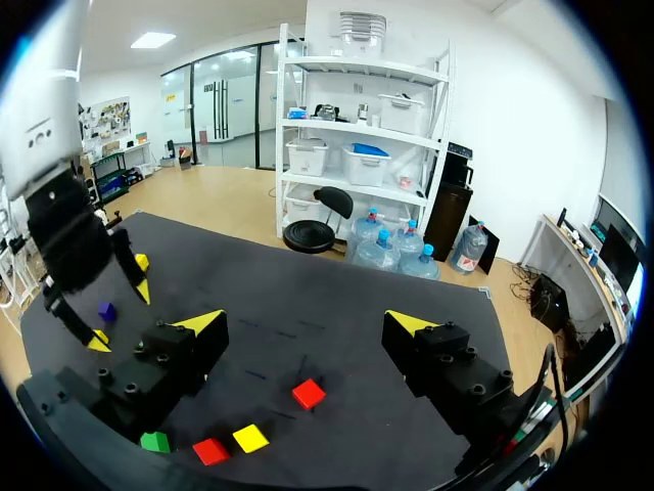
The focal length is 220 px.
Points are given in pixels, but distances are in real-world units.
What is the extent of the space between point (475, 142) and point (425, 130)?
0.465 m

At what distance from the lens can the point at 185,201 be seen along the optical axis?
241.2 centimetres

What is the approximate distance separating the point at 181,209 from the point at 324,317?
251.1 centimetres

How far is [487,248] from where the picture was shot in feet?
4.699

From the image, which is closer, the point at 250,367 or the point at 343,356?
the point at 250,367

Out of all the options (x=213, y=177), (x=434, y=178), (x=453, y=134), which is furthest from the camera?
(x=213, y=177)

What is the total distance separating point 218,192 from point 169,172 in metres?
1.913

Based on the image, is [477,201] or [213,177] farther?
[213,177]

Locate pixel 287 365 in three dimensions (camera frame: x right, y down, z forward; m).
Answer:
(-0.036, 0.187, 0.276)

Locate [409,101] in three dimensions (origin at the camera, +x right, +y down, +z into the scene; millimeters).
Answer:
(579, -816, 1011)

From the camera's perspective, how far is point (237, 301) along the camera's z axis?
371 mm

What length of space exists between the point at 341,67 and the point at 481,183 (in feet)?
4.955

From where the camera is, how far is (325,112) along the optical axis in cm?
132.9

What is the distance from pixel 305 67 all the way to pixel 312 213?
121.0 cm

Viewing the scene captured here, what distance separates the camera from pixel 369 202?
5.443 feet

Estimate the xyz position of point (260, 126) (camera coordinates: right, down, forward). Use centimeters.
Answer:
(-84.6, -180.2, 308.5)

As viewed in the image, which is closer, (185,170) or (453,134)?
(453,134)

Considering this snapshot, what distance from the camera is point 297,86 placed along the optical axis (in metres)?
1.531

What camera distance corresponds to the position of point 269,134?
314.0cm

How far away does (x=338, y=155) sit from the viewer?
1747 millimetres

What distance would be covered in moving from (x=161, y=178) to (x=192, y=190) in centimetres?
127.6

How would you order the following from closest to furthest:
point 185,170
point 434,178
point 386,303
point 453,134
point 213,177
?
point 386,303
point 434,178
point 453,134
point 213,177
point 185,170

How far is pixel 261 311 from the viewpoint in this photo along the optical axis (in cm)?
35.8
